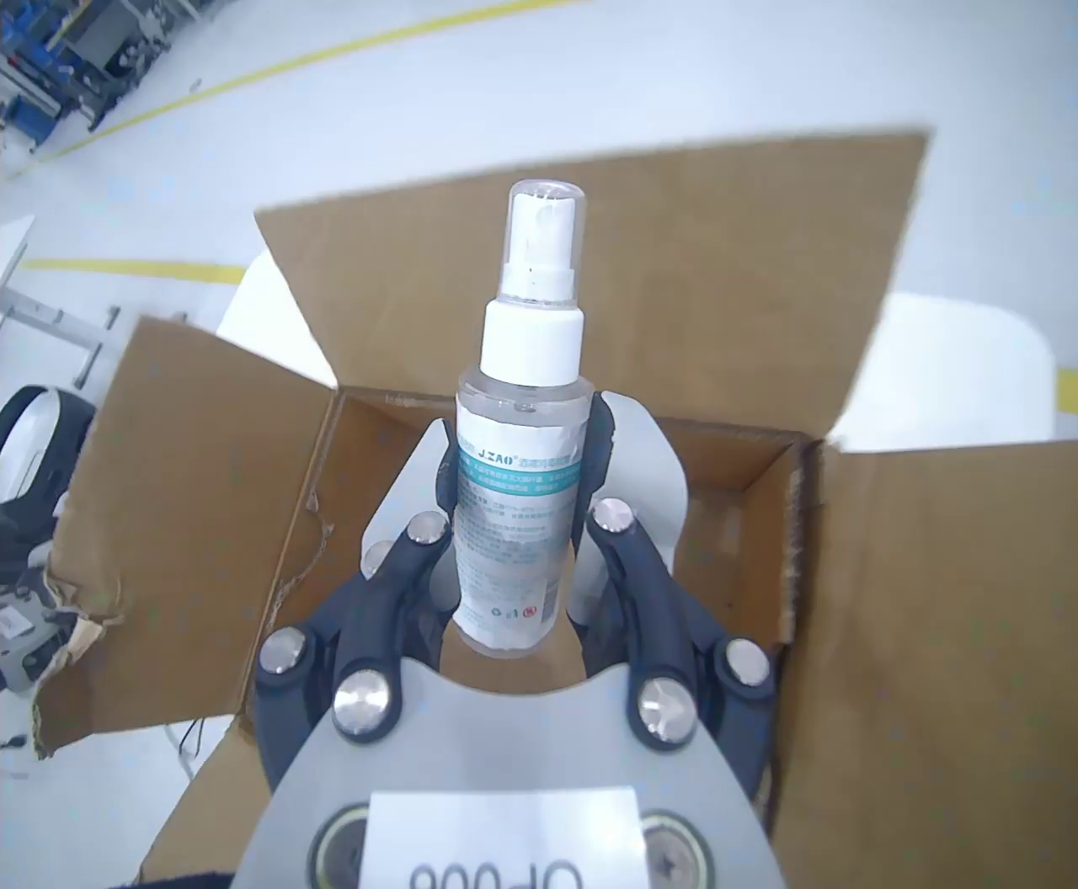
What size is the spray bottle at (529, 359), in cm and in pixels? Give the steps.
Real span ≈ 13.8 cm
Edges: (483, 652), (558, 182)
Span in the image = √((558 − 483)² + (652 − 182)²) = 476 px
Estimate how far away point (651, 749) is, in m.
0.053
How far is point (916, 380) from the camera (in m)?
0.294
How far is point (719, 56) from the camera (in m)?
1.222
